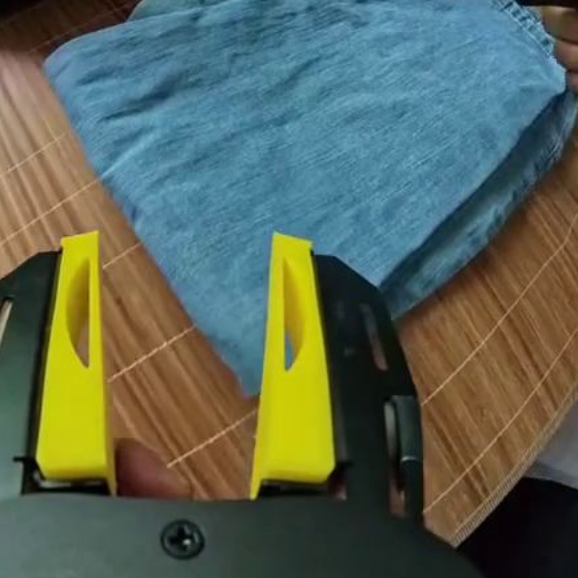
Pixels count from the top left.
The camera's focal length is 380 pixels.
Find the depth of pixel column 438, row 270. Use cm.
31.9cm
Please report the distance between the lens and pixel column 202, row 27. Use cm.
28.6cm
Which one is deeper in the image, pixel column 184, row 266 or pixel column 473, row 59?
pixel column 473, row 59
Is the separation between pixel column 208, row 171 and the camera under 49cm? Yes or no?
yes
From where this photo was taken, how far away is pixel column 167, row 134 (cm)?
26.4cm
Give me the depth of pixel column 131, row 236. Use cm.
28.5cm
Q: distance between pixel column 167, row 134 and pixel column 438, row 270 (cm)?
25.1cm
